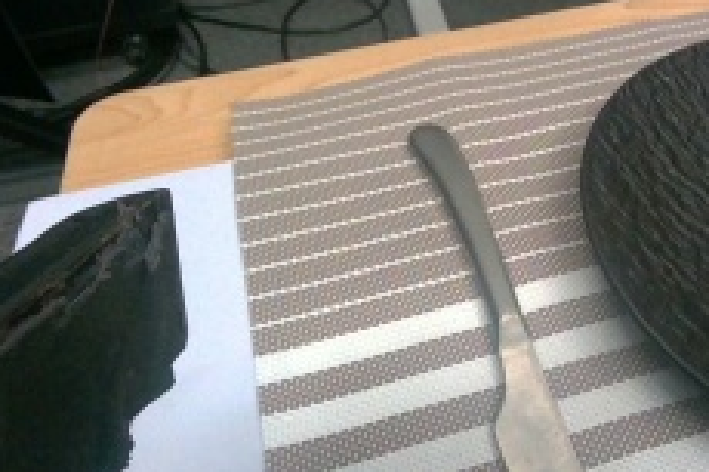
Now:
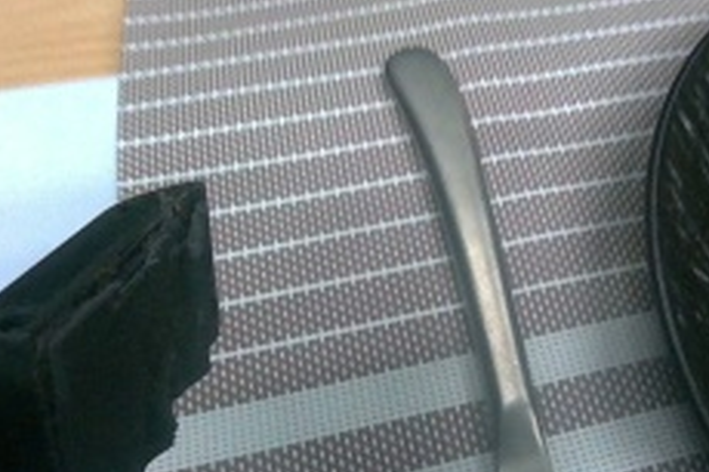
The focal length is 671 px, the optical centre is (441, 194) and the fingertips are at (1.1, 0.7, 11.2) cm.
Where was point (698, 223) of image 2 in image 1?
[616, 198]
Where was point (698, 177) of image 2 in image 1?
[615, 174]
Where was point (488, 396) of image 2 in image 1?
[492, 320]
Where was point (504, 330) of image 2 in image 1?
[500, 278]
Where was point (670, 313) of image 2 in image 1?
[608, 264]
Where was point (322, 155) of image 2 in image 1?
[370, 194]
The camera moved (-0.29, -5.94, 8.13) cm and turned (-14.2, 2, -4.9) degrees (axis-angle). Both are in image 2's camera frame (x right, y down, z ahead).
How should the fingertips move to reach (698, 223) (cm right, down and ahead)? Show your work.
In image 1: (616, 198)
Lens distortion: small
Corrected for the turn = (616, 198) rotated by (14.2, -2, 4.9) degrees = (602, 44)
Disparity in y = 44 − 223 = -179 px
Pixels from centre = 44 − 194 = -150 px
Depth = (focal length × move down − pixels from centre × move ahead) ÷ disparity = (671 × (-5.94) − (-150) × 8.13) ÷ (-179) = (-3985.74 − (-1219.5)) ÷ (-179) = -2766.24 ÷ (-179) = 15.5 cm
Right of the camera = (x − centre x) × depth ÷ focal length = (698 − 441) × 15.5 ÷ 671 = 5.9 cm
Down from the camera = (y − centre y) × depth ÷ focal length = (223 − 194) × 15.5 ÷ 671 = 0.7 cm
From the fingertips = (right, down, depth) − fingertips = (5.9, 0.7, 15.5) − (1.1, 0.7, 11.2) = (4.8, 0.0, 4.3) cm
Between the fingers? no
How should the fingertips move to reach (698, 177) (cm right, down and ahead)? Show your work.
In image 1: (615, 174)
Lens distortion: small
Corrected for the turn = (615, 174) rotated by (14.2, -2, 4.9) degrees = (604, 19)
Disparity in y = 19 − 177 = -158 px
Pixels from centre = 19 − 194 = -175 px
Depth = (focal length × move down − pixels from centre × move ahead) ÷ disparity = (671 × (-5.94) − (-175) × 8.13) ÷ (-158) = (-3985.74 − (-1422.75)) ÷ (-158) = -2562.99 ÷ (-158) = 16.2 cm
Right of the camera = (x − centre x) × depth ÷ focal length = (698 − 441) × 16.2 ÷ 671 = 6.2 cm
Down from the camera = (y − centre y) × depth ÷ focal length = (177 − 194) × 16.2 ÷ 671 = -0.4 cm
From the fingertips = (right, down, depth) − fingertips = (6.2, -0.4, 16.2) − (1.1, 0.7, 11.2) = (5.1, -1.1, 5.0) cm
Between the fingers? no
